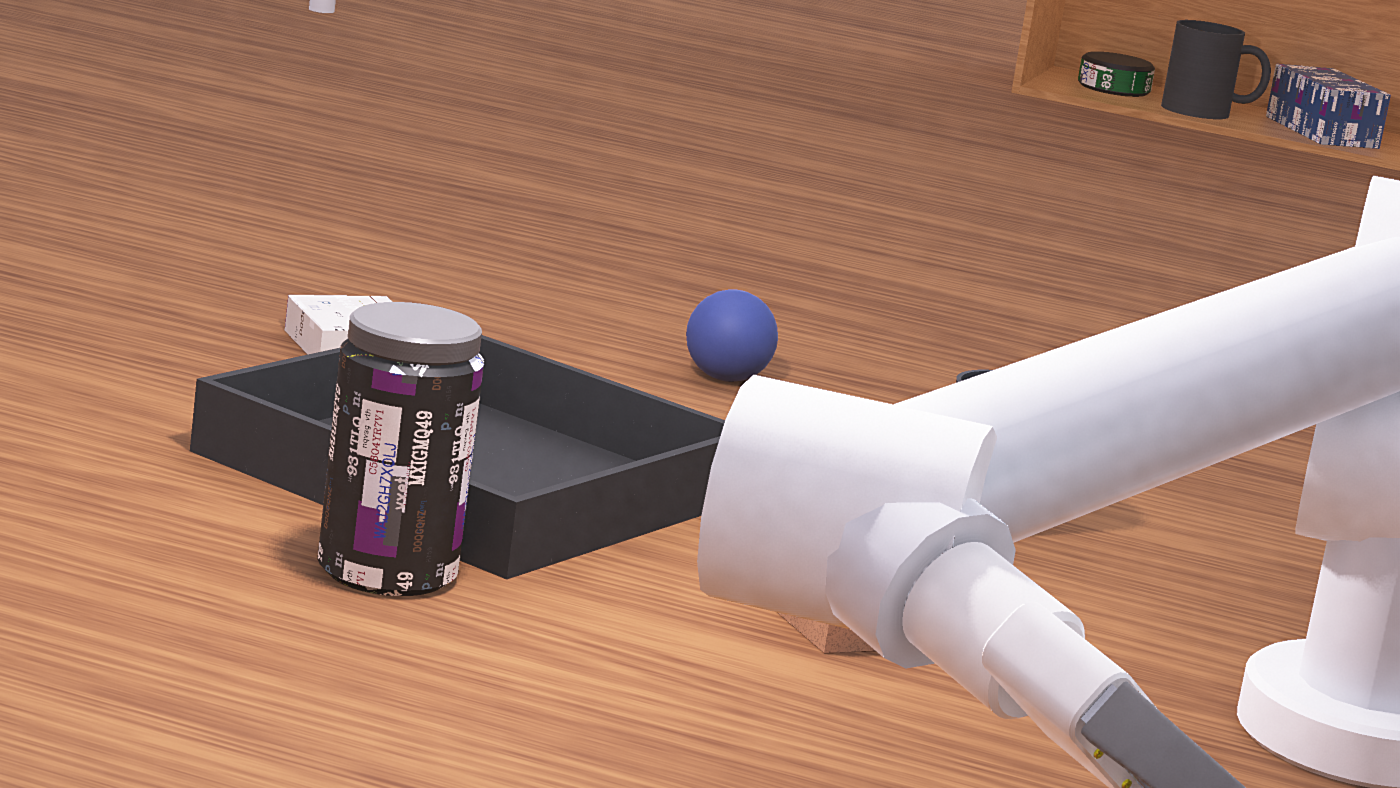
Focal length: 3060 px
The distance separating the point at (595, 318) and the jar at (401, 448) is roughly 65 centimeters.
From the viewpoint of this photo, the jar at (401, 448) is 170 centimeters away.
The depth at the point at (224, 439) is 190 centimeters.
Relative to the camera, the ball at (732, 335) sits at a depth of 219 centimeters.
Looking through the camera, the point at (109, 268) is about 228 centimeters away.
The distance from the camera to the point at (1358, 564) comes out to 166 centimeters.
